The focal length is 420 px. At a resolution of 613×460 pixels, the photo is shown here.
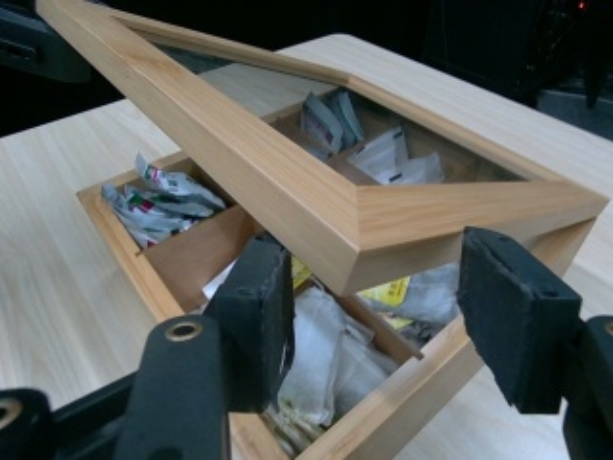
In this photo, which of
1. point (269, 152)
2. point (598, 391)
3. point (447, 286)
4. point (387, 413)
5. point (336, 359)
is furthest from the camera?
point (447, 286)

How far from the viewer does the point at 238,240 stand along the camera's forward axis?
0.27 meters

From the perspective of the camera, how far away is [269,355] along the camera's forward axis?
2.82 inches

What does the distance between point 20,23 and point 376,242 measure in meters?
0.21

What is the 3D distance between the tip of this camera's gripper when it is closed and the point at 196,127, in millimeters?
58

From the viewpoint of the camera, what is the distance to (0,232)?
365 millimetres

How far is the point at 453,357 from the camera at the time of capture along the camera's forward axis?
17.9 cm

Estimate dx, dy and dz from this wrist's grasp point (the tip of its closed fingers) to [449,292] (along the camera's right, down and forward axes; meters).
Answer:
(0.059, 0.027, 0.109)

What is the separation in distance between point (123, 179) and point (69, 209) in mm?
132

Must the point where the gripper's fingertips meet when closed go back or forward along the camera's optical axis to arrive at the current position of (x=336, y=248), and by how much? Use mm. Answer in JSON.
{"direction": "back", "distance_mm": 32}

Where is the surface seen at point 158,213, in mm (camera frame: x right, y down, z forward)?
(-92, -10, 269)

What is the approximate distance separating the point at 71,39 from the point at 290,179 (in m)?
0.16

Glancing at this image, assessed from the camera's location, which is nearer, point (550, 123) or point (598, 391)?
point (598, 391)

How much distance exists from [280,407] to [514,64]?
1.74 metres

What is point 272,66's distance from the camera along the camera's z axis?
30.3 cm

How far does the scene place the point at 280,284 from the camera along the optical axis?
7.9 cm

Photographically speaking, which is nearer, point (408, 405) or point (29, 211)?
point (408, 405)

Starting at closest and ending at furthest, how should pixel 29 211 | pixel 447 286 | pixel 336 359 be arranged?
pixel 336 359
pixel 447 286
pixel 29 211

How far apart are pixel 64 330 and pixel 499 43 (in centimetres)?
171.9

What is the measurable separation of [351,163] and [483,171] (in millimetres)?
91

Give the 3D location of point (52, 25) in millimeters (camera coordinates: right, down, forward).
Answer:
(-118, -95, 202)

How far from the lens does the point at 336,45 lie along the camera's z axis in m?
0.63

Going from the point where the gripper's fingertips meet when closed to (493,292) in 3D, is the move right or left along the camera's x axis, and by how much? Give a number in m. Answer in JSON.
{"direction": "right", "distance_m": 0.017}

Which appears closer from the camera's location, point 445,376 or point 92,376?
point 445,376

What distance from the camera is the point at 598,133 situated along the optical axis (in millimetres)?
1527

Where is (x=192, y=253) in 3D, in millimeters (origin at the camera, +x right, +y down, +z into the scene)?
(-67, 14, 254)

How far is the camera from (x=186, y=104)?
126 millimetres
